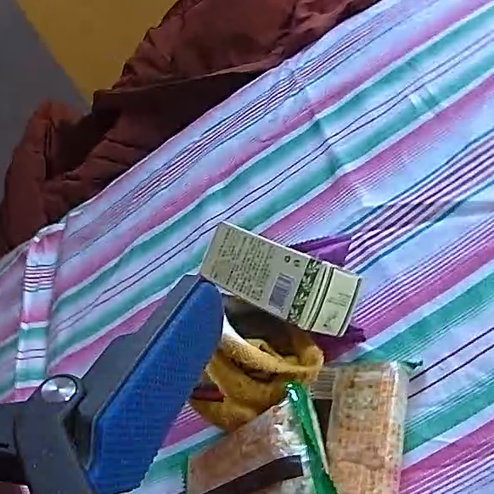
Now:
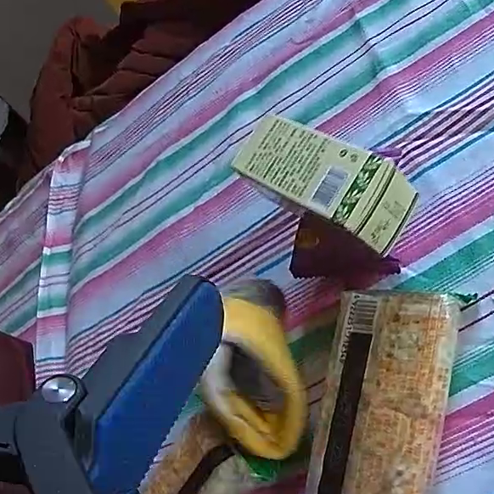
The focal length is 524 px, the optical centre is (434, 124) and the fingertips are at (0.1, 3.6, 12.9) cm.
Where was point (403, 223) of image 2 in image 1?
[354, 309]
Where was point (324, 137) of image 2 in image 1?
[274, 242]
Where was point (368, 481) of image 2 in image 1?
out of view
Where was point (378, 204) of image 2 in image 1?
[325, 300]
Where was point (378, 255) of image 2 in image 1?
[335, 335]
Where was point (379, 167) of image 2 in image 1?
[319, 271]
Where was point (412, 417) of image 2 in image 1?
[371, 468]
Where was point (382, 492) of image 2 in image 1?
out of view
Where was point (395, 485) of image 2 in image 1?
out of view
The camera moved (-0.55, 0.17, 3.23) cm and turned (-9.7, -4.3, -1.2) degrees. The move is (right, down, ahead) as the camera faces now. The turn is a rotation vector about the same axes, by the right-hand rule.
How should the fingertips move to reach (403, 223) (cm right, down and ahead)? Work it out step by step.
In image 1: (354, 309)
Lens distortion: too large to triangulate
Depth by eye ≈ 20.4 cm
Right of the camera = (x - centre x) · depth / focal length = (403 - 434) · 20.4 / 524 = -1.2 cm
Down from the camera = (y - centre y) · depth / focal length = (223 - 124) · 20.4 / 524 = 3.9 cm
Offset = (right, down, depth) - fingertips = (-1.2, 3.9, 20.4) - (0.1, 3.6, 12.9) = (-1.3, 0.3, 7.5) cm
Between the fingers? no
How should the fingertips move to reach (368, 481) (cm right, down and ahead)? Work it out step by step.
In image 1: out of view, so can't triangulate
Depth by eye ≈ 15.8 cm
Right of the camera ≈ -2.4 cm
Down from the camera ≈ 13.0 cm
Offset = (right, down, depth) - fingertips = (-2.4, 13.0, 15.8) - (0.1, 3.6, 12.9) = (-2.5, 9.4, 2.9) cm
Between the fingers? no
